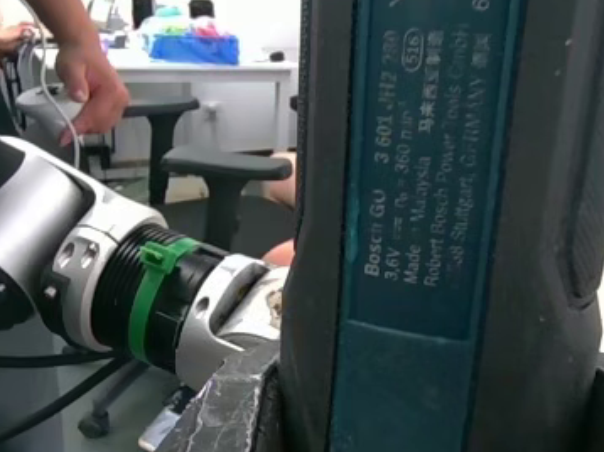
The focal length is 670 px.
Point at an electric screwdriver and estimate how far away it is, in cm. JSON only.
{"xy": [473, 56], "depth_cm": 5.9}
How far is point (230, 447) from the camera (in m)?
0.065
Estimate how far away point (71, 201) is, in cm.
27.6
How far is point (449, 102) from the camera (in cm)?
6.0
